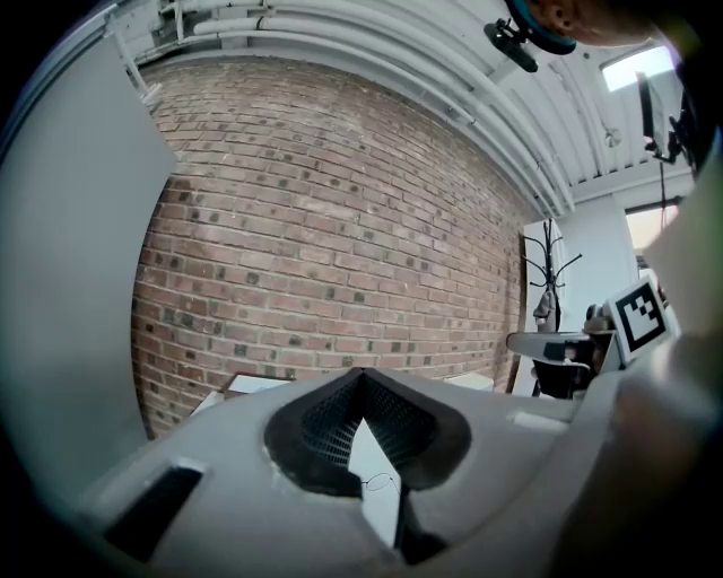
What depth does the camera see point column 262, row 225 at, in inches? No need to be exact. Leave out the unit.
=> 20
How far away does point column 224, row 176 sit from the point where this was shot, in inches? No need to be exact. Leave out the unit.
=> 18
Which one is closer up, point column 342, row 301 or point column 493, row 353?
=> point column 342, row 301
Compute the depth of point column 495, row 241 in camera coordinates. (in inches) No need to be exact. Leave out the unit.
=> 38
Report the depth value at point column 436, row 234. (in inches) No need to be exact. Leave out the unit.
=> 30
